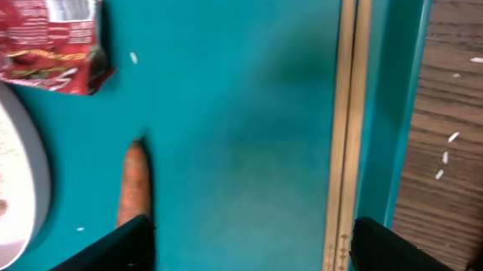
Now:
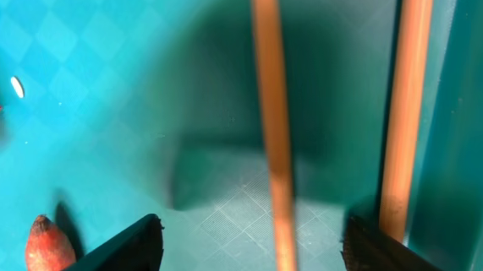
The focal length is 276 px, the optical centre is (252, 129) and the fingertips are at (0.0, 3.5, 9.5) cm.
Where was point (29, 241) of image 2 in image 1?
[126, 153]
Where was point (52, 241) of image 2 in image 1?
[139, 156]
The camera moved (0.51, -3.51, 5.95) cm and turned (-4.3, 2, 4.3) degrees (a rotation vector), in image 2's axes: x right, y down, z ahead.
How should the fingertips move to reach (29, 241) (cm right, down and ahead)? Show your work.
Same point in image 1: (126, 153)
Lens distortion: small
Without the rotation = (126, 153) rotated by (4.3, -2, -4.3) degrees = (116, 142)
Disparity in y = 142 − 241 = -99 px
Pixels from centre = 142 − 129 = 13 px
Depth = (focal length × move down − pixels from centre × move ahead) ÷ disparity = (276 × (-3.51) − 13 × 5.95) ÷ (-99) = (-968.76 − 77.35) ÷ (-99) = -1046.11 ÷ (-99) = 10.6 cm
Right of the camera = (x − centre x) × depth ÷ focal length = (29 − 252) × 10.6 ÷ 276 = -8.6 cm
Down from the camera = (y − centre y) × depth ÷ focal length = (241 − 129) × 10.6 ÷ 276 = 4.3 cm
From the fingertips = (right, down, depth) − fingertips = (-8.6, 4.3, 10.6) − (0.0, 3.5, 9.5) = (-8.6, 0.8, 1.1) cm
Between the fingers? no
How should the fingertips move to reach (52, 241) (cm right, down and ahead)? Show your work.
Same point in image 1: (139, 156)
Lens distortion: small
Without the rotation = (139, 156) rotated by (4.3, -2, -4.3) degrees = (130, 144)
Disparity in y = 144 − 241 = -97 px
Pixels from centre = 144 − 129 = 15 px
Depth = (focal length × move down − pixels from centre × move ahead) ÷ disparity = (276 × (-3.51) − 15 × 5.95) ÷ (-97) = (-968.76 − 89.25) ÷ (-97) = -1058.01 ÷ (-97) = 10.9 cm
Right of the camera = (x − centre x) × depth ÷ focal length = (52 − 252) × 10.9 ÷ 276 = -7.9 cm
Down from the camera = (y − centre y) × depth ÷ focal length = (241 − 129) × 10.9 ÷ 276 = 4.4 cm
From the fingertips = (right, down, depth) − fingertips = (-7.9, 4.4, 10.9) − (0.0, 3.5, 9.5) = (-7.9, 0.9, 1.4) cm
Between the fingers? no
